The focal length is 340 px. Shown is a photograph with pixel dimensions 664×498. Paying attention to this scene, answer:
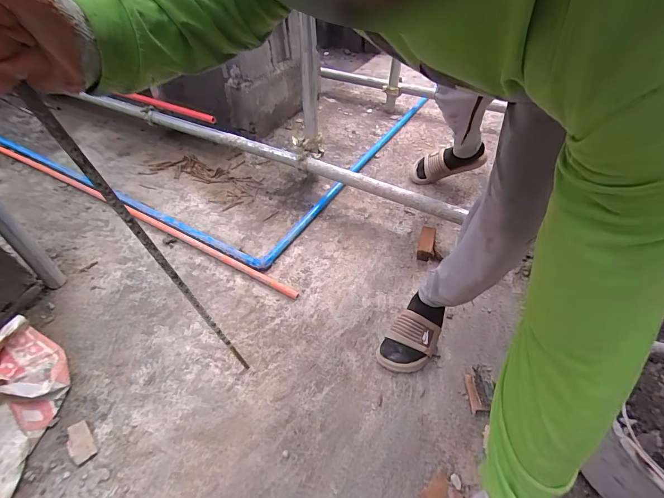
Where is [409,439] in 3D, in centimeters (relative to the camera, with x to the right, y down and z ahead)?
(15.8, 38.8, 70.5)

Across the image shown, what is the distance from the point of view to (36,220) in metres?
1.099

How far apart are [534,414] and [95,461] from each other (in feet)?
2.545

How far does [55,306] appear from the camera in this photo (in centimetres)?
90.7

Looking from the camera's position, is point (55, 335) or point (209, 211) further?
point (209, 211)

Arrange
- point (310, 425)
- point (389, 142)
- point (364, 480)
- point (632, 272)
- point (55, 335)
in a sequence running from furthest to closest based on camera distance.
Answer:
point (389, 142) > point (55, 335) > point (310, 425) > point (364, 480) > point (632, 272)

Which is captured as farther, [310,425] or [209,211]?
[209,211]

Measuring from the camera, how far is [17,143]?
4.756 ft

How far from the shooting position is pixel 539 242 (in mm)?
255

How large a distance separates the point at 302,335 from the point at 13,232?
72.7cm

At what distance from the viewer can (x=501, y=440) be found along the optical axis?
35.5 centimetres

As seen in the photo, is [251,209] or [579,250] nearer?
[579,250]

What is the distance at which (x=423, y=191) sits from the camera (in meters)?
1.269

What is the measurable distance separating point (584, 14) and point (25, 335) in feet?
3.651

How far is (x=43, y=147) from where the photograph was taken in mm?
1421

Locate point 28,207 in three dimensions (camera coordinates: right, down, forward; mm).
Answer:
(-1007, -139, 1144)

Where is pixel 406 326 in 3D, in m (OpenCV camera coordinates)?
(0.176, 0.183, 0.814)

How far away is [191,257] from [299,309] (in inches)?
15.01

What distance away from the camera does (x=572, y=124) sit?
186mm

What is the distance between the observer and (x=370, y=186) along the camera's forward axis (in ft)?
3.638

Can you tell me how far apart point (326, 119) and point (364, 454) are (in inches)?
55.11

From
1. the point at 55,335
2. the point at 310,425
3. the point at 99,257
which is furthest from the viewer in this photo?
the point at 99,257

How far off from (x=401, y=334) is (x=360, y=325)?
0.389 feet
